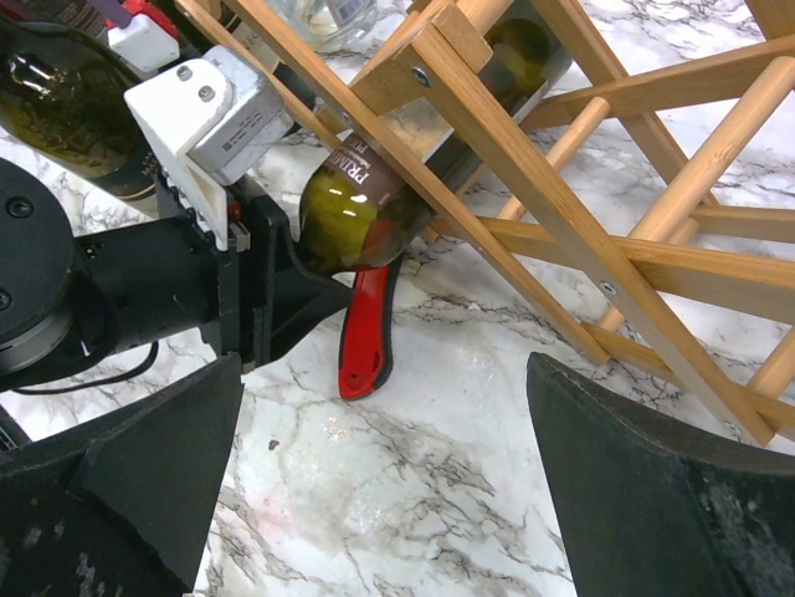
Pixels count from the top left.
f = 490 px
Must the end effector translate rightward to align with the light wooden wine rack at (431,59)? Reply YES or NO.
YES

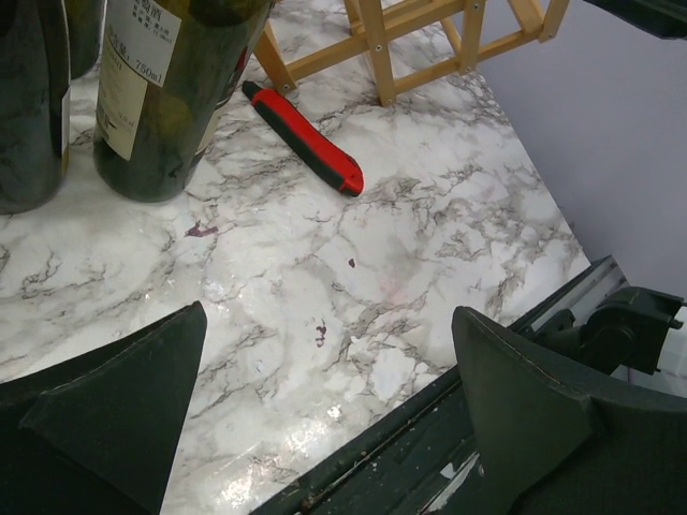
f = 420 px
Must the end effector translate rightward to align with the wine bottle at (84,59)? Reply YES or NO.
NO

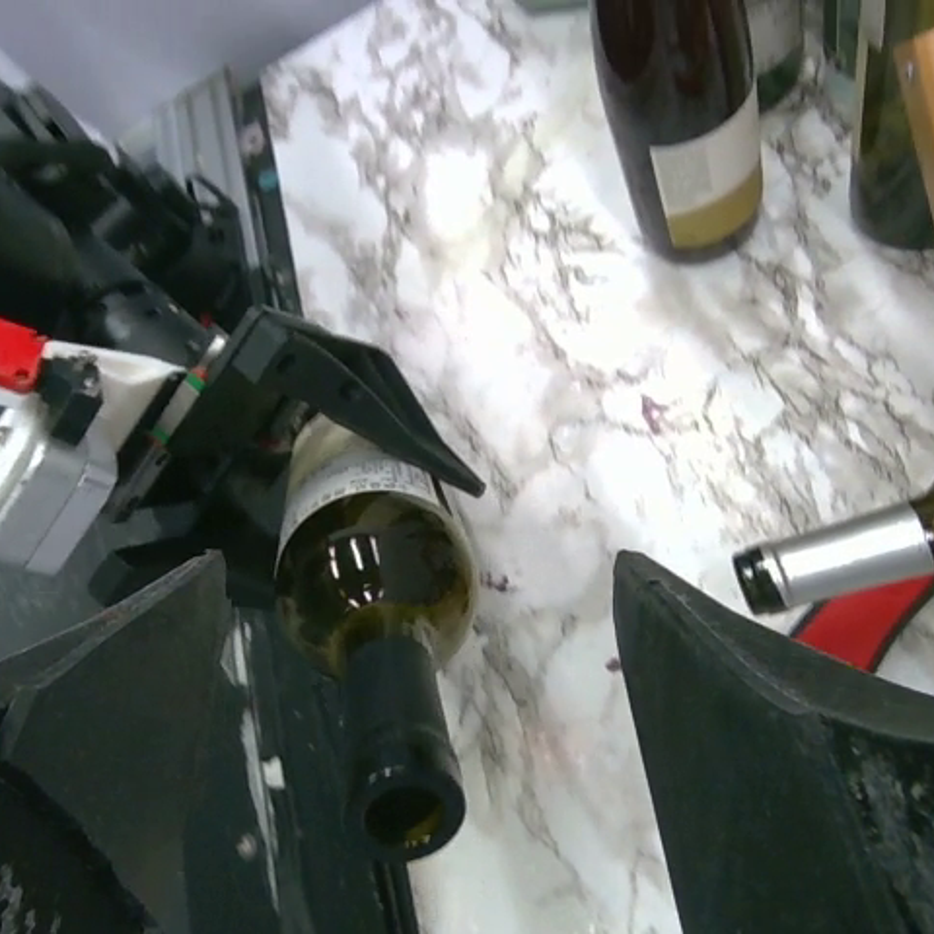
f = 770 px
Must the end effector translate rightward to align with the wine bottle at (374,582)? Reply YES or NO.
NO

